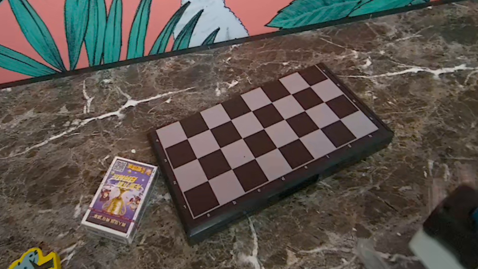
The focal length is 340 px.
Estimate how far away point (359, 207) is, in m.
0.398
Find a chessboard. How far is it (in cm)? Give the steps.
Position in the image: (252, 148)
Endpoints: (170, 188), (355, 95)
Size in pixels = sqrt((355 - 170)^2 + (188 - 95)^2) = 207 px
Actual size ≈ 27.6 cm
Distance = focal length * actual size / size in pixels = 340 * 27.6 / 207 = 45.3 cm
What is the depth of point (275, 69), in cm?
55.7
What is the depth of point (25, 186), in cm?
44.3
